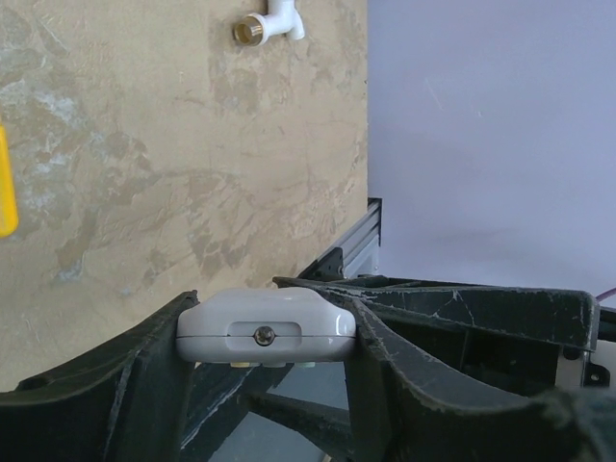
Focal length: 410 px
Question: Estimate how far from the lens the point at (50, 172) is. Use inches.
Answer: It's about 9.4 inches away.

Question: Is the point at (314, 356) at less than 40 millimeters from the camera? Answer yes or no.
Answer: No.

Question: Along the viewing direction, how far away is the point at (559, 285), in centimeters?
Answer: Maybe 71.8 centimeters.

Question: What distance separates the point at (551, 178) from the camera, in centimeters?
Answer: It's roughly 66.8 centimeters from the lens.

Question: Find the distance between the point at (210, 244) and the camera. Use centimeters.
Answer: 37.7 centimeters or so.

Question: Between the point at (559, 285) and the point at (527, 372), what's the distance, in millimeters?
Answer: Estimated: 639 millimeters.

